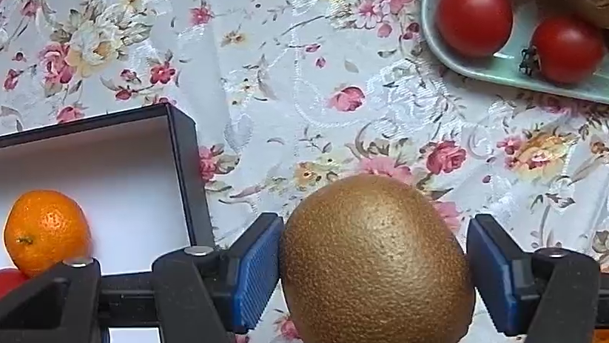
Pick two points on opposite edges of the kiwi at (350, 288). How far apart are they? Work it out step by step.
Real size ≈ 4.5 cm
Edge pixels: (291, 319), (454, 237)
Size in pixels = √((454 − 291)² + (319 − 237)²) = 182 px
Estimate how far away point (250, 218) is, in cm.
22.5
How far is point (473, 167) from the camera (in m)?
0.236
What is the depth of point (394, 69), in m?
0.244
